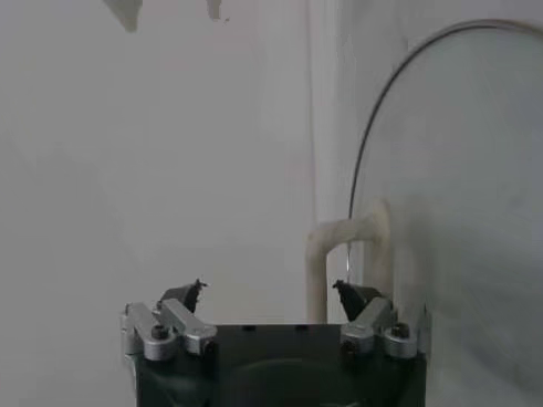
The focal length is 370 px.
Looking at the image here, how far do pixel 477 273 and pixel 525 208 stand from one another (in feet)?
0.14

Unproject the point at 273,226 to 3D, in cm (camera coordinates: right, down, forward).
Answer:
(0.2, 3.4, 54.4)

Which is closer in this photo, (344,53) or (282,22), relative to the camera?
(344,53)

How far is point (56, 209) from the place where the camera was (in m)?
0.50

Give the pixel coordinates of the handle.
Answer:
(317, 271)

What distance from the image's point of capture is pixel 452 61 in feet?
0.65

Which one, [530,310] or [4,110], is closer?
[530,310]

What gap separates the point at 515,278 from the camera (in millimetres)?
157

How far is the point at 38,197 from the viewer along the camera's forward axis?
49.5cm

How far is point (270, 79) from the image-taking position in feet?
1.81

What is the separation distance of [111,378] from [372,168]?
46.1 cm

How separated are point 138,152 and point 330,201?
0.932 ft

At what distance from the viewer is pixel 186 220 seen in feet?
1.73

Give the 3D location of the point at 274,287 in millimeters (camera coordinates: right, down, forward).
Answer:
(4, 124, 541)

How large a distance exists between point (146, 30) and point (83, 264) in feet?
1.16

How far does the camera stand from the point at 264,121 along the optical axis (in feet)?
1.80

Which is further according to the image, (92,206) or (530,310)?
(92,206)

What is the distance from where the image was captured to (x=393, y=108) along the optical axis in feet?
0.89
